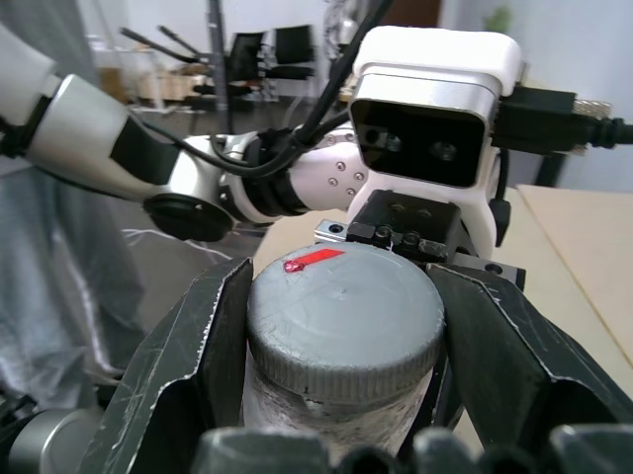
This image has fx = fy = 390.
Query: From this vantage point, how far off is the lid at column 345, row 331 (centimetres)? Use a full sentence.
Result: The camera is separated from the lid at column 345, row 331 by 8.0 centimetres.
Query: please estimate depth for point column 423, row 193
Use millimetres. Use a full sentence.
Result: The estimated depth of point column 423, row 193 from the camera is 150 millimetres.
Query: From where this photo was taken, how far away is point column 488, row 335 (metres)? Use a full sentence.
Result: Looking through the camera, point column 488, row 335 is about 0.070 metres away.
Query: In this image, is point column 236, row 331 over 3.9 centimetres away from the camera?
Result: yes
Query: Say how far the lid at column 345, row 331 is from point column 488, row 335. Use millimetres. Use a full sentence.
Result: The actual distance between the lid at column 345, row 331 and point column 488, row 335 is close to 27 millimetres.
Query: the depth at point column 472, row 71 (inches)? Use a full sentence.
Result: In camera coordinates, point column 472, row 71 has a depth of 4.2 inches.
